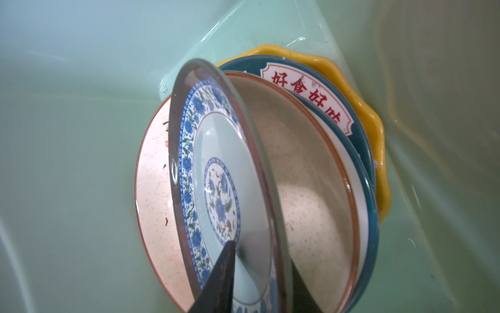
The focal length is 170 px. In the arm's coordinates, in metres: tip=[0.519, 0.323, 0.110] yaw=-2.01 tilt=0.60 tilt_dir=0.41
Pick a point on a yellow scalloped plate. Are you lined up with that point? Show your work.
Yellow scalloped plate: pixel (373, 130)
Where the gripper would land, going straight down: (252, 247)
Offset right in the image ≈ 0.060 m
Offset up in the image ≈ 0.060 m
Image right, in the arm's axes = (cos(yaw), sin(yaw)) = (cos(-2.01), sin(-2.01)) = (-0.425, -0.905)
Image up, in the arm's axes = (-sin(yaw), cos(yaw)) = (0.905, -0.425)
Move = offset right × image right + offset up × image up = 0.060 × (-0.425, -0.905) + 0.060 × (0.905, -0.425) = (0.029, -0.080) m
Target = tip + move = (0.519, 0.323) + (0.029, -0.080) = (0.548, 0.243) m
Length of the move = √(0.029² + (-0.080)²) = 0.085 m
Lined up (within 0.02 m)? 0.085 ≥ 0.02, so no
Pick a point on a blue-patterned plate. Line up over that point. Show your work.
Blue-patterned plate: pixel (216, 175)
Where the gripper would land, going straight down: (252, 247)
Offset right in the image ≈ -0.034 m
Offset up in the image ≈ 0.032 m
Image right, in the arm's axes = (cos(yaw), sin(yaw)) = (cos(-2.01), sin(-2.01)) = (-0.425, -0.905)
Image up, in the arm's axes = (-sin(yaw), cos(yaw)) = (0.905, -0.425)
Move = offset right × image right + offset up × image up = -0.034 × (-0.425, -0.905) + 0.032 × (0.905, -0.425) = (0.043, 0.017) m
Target = tip + move = (0.519, 0.323) + (0.043, 0.017) = (0.562, 0.340) m
Length of the move = √(0.043² + 0.017²) = 0.046 m
Lined up to begin with (within 0.02 m)? 0.046 ≥ 0.02, so no
